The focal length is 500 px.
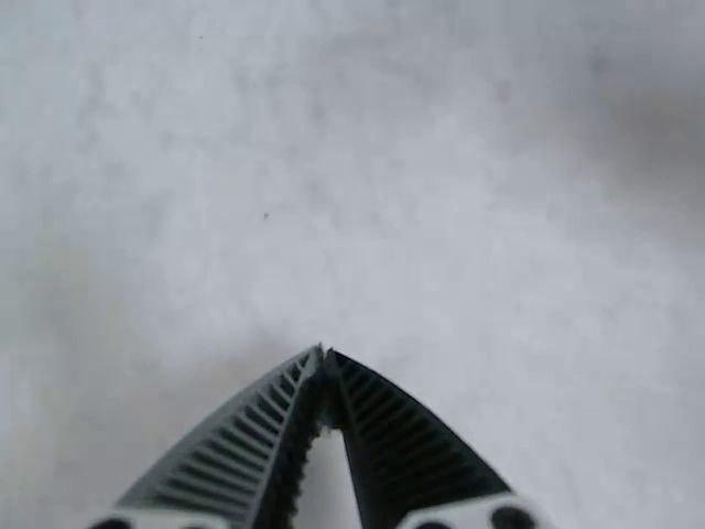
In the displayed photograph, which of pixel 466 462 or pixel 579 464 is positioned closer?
pixel 466 462

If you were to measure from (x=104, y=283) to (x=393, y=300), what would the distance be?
0.288 feet

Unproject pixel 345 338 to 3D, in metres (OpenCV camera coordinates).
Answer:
(0.001, 0.023, 0.145)

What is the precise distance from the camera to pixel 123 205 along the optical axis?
0.154 m

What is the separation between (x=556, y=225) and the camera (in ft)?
0.462

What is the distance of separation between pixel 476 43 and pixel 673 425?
0.119 meters

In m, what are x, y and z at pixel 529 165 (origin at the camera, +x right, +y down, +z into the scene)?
(0.053, -0.026, 0.143)

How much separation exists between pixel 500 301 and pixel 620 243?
0.119 feet

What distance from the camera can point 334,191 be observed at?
0.486 feet

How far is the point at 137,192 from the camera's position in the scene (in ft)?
0.506

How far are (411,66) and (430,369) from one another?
0.088 m

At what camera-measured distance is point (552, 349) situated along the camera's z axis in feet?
0.456

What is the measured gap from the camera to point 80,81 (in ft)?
0.520

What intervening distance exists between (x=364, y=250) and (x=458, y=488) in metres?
0.073

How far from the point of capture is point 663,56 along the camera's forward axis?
0.464 ft

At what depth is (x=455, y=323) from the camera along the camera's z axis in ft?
0.466

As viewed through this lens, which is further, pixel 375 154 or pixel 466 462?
pixel 375 154

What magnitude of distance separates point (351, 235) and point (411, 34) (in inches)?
2.43

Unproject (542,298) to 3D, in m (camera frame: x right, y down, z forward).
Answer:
(0.056, 0.011, 0.140)

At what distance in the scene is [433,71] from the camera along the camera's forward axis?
0.147m
